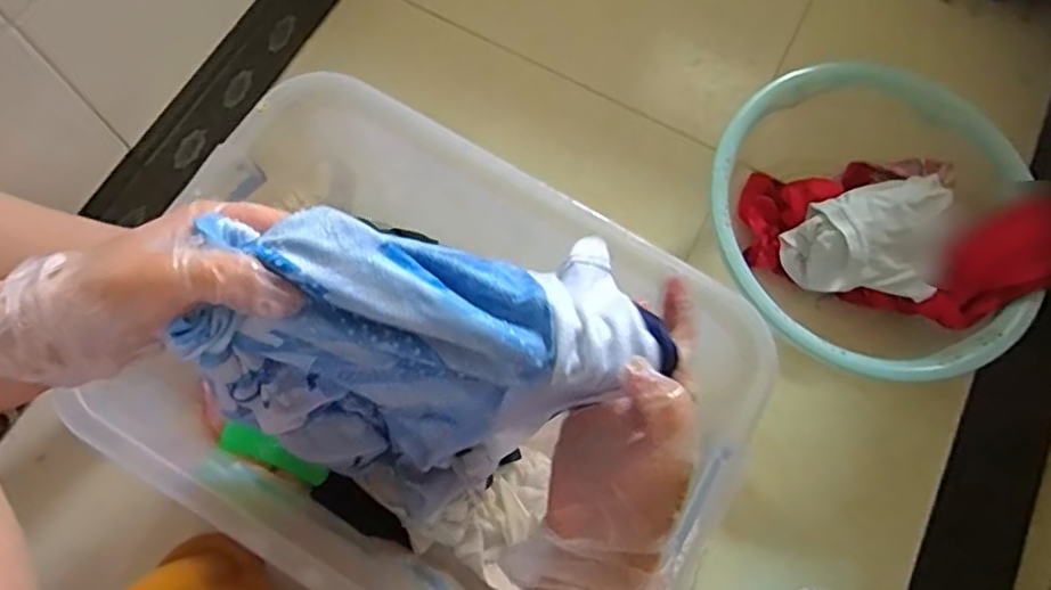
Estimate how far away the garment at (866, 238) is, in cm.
83.0
